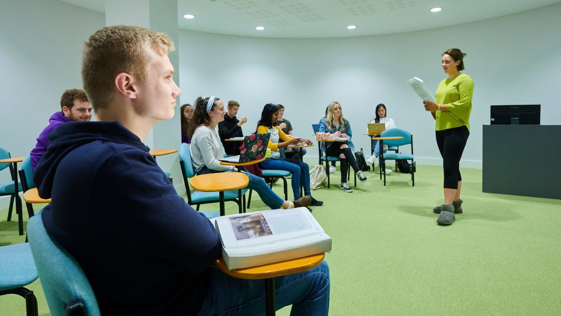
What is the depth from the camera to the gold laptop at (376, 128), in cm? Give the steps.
Edges: (367, 129), (385, 128)
Real span parallel to the image plane ~ 32.6 cm
Span in the image = sqrt((385 - 367)**2 + (129 - 128)**2) = 18 px
Focal length ~ 330 px
Distance from the camera = focal length * real span / span in the image = 330 * 32.6 / 18 = 597.7 cm
